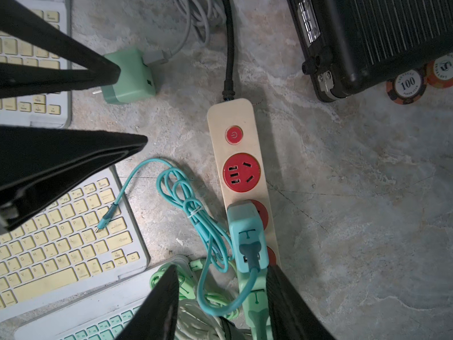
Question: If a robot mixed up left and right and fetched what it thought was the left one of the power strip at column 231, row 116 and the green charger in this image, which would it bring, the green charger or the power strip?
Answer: the power strip

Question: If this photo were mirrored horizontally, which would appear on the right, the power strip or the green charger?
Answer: the green charger

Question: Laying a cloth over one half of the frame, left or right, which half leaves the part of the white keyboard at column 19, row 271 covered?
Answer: left

